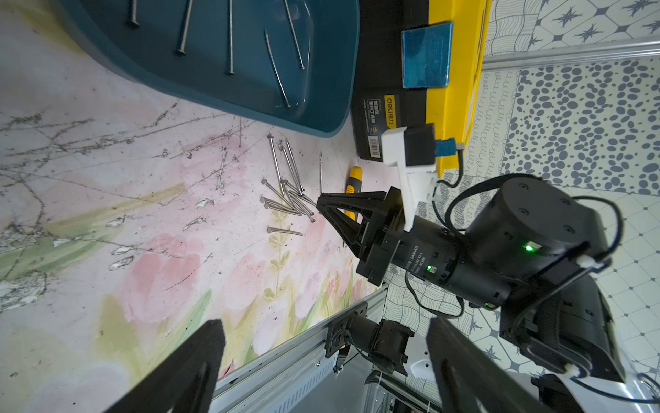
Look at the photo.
- How far are the tips of the gripper jaws from the toolbox at (388, 105) (mm)? Just the number.
= 344
